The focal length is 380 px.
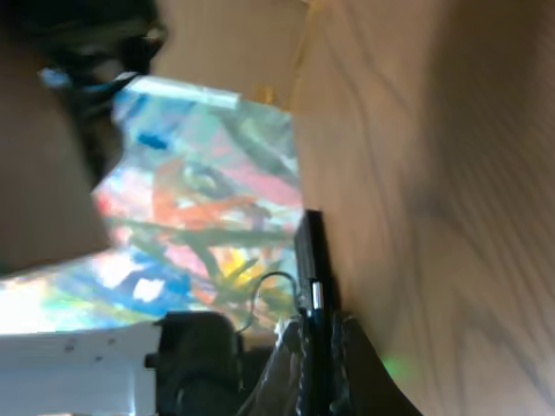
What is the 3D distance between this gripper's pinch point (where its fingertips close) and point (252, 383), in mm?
270

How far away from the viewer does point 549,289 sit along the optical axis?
0.15 m

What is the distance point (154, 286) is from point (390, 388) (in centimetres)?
132.9

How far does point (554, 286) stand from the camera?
153 millimetres

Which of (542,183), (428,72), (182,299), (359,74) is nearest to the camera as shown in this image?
(542,183)

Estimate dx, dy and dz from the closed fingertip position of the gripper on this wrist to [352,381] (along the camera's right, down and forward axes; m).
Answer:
(0.005, -0.004, -0.030)

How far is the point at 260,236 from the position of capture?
44.55 inches

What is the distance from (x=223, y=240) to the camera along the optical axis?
1.14m

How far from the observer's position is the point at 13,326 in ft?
4.79

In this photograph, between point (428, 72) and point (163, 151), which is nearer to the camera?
point (428, 72)

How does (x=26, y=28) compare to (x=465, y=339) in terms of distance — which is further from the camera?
(x=465, y=339)

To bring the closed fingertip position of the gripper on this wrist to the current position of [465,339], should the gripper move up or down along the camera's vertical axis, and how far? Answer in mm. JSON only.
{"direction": "down", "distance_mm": 40}

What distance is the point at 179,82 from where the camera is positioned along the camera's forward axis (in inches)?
29.57

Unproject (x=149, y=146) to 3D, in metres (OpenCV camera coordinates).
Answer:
(-0.288, -0.141, 0.881)

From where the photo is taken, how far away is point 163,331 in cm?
34.0

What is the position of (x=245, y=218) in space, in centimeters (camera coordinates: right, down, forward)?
(-8.7, 3.1, 107.3)

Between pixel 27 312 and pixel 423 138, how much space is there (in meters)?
1.55

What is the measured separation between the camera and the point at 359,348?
75 mm

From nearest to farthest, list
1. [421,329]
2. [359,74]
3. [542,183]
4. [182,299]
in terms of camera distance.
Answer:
[542,183]
[421,329]
[359,74]
[182,299]

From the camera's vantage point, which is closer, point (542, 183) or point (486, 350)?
point (542, 183)

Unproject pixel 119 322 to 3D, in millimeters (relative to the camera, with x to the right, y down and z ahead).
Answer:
(-589, 432, 1465)

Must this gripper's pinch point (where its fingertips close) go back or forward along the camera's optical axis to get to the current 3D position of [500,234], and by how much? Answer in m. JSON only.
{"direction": "forward", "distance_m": 0.092}

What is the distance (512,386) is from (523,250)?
0.215ft

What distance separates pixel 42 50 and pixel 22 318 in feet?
5.19

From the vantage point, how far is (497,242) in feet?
0.62

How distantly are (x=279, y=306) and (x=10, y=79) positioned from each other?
136.1 centimetres

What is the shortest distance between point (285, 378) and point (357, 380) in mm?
13
